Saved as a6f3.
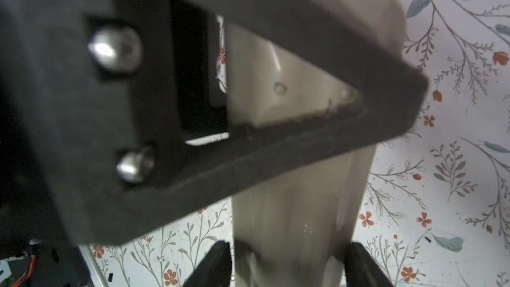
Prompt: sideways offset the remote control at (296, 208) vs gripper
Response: Should be 0.004 m right.

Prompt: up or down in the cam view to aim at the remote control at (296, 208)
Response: Should be up.

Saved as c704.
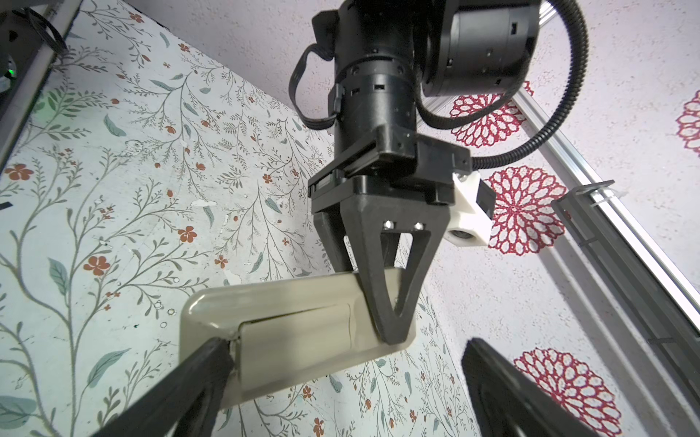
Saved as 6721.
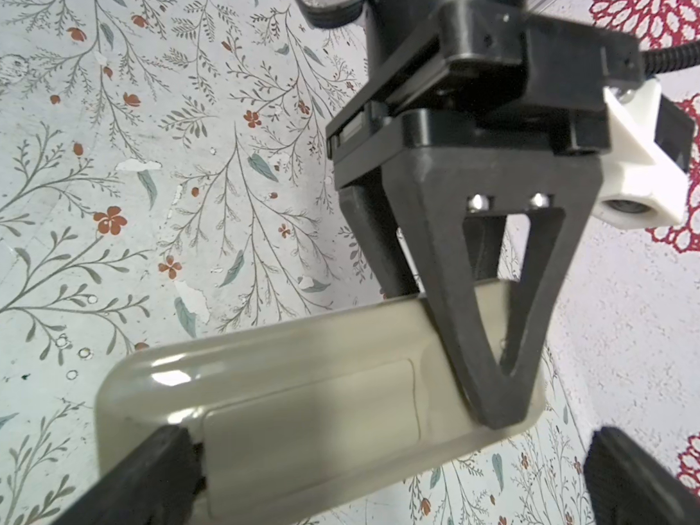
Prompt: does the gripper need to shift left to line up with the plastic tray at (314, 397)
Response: Yes.

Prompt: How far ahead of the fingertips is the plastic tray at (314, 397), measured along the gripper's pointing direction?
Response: Approx. 0.017 m.

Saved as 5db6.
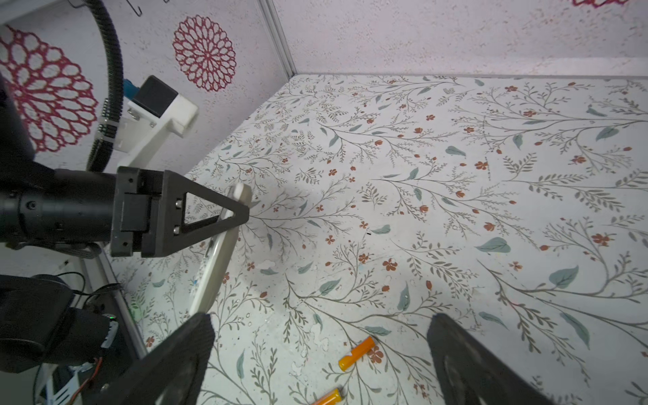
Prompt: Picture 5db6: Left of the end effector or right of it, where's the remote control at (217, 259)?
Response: Hmm, left.

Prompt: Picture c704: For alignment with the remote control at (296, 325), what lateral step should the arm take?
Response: It comes to 0.022 m left.

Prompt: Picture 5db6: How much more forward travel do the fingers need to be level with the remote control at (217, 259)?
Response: Around 0.117 m forward.

